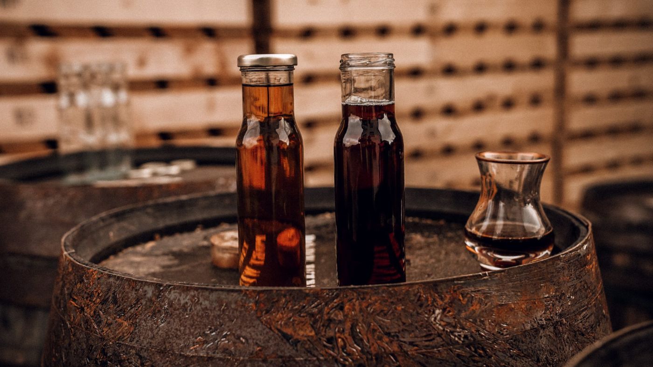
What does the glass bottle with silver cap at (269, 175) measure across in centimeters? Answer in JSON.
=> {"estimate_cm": 5.9}
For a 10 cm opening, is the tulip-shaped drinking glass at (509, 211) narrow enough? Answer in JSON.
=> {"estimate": true}
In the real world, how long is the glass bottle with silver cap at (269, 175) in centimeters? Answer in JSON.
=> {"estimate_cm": 20.9}
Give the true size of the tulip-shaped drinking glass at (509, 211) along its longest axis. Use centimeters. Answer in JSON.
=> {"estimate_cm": 11.1}
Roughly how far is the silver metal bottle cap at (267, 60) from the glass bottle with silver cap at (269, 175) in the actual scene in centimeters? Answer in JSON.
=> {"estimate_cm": 10.7}
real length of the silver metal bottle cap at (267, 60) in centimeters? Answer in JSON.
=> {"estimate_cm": 5.1}
